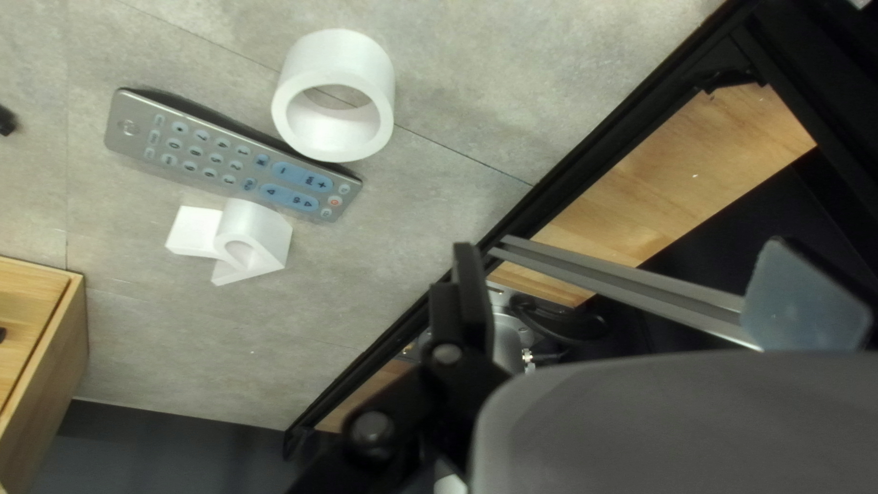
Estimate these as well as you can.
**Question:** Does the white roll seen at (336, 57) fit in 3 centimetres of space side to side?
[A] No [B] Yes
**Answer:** A

